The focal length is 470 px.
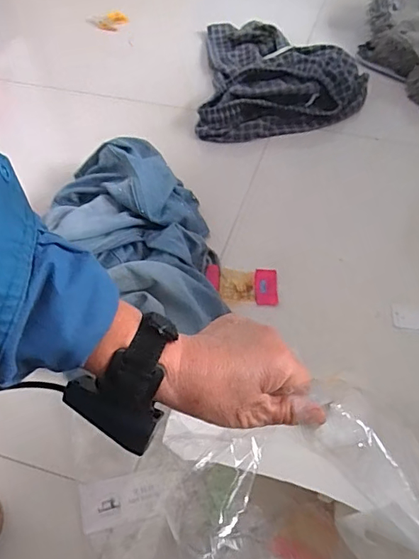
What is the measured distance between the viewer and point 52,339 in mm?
289

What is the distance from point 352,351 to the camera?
66.3 centimetres

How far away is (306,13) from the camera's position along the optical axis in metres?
1.67

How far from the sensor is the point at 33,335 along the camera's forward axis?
0.29 m

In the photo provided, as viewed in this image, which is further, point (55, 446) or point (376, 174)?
point (376, 174)

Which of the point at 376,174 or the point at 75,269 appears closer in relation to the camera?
the point at 75,269

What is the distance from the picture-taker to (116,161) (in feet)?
2.59

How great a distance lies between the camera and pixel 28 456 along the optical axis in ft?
1.92

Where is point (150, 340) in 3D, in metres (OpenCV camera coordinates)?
(-0.038, 0.039, 0.309)

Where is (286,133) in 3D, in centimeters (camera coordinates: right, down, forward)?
(16.5, -31.0, 99.4)

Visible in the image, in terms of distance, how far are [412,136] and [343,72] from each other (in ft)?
0.66

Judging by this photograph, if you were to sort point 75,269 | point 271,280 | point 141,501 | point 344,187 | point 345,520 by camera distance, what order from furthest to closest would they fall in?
1. point 344,187
2. point 271,280
3. point 141,501
4. point 345,520
5. point 75,269

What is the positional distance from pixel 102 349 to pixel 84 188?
550 millimetres

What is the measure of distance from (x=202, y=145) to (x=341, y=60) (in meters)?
0.37

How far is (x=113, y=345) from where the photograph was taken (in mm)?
301

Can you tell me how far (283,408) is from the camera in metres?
0.33

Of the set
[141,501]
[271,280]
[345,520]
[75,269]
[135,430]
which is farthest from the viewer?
[271,280]

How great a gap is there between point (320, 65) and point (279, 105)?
0.13 metres

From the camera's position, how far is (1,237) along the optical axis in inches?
11.07

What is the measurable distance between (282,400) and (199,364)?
0.07 m

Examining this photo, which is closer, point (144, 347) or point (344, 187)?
point (144, 347)

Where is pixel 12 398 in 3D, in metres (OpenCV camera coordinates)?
(-0.246, 0.148, 0.604)

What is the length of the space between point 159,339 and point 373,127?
88.0cm
